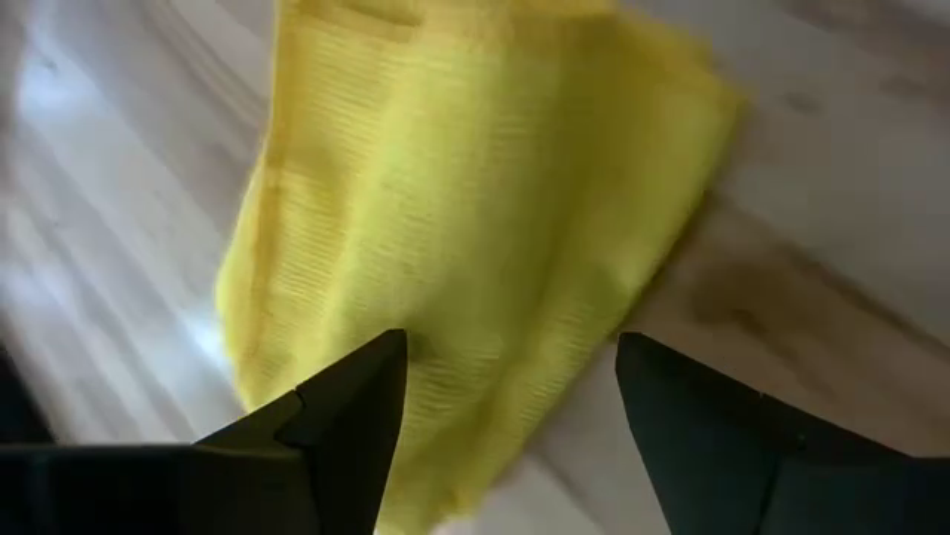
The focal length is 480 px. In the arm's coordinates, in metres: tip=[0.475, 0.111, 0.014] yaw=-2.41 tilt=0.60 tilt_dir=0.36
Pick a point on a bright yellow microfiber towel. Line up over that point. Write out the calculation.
Bright yellow microfiber towel: pixel (496, 140)
Spot straight below the gripper: (536, 348)
Error right in the picture ≈ -0.003 m
Error up in the picture ≈ 0.047 m
Picture right, in the arm's axes = (cos(yaw), sin(yaw)) = (cos(-2.41), sin(-2.41)) = (-0.744, -0.668)
Picture up, in the arm's axes = (-sin(yaw), cos(yaw)) = (0.668, -0.744)
Move = error right × picture right + error up × picture up = -0.003 × (-0.744, -0.668) + 0.047 × (0.668, -0.744) = (0.034, -0.033) m
New position = tip + move = (0.475, 0.111) + (0.034, -0.033) = (0.509, 0.078) m
Length of the move = √(0.034² + (-0.033)²) = 0.047 m
Lined up before moving (within 0.02 m)? 0.047 ≥ 0.02, so no
